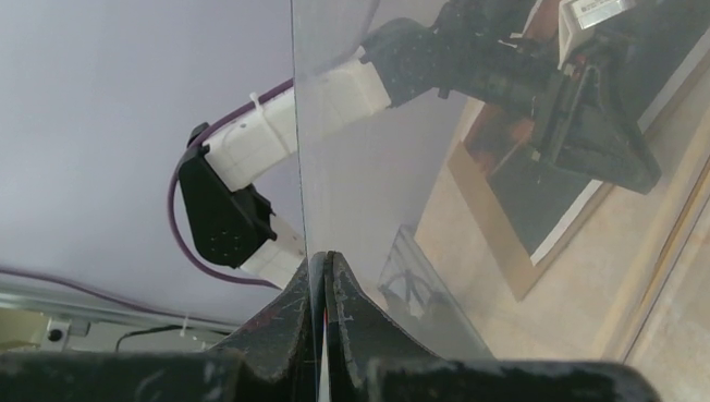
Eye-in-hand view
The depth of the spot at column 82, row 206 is 0.787m.
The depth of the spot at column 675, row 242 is 0.403m.
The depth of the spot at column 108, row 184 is 0.783m.
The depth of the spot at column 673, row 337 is 0.387m.
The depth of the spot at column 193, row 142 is 0.454m.
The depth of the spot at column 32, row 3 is 0.661m.
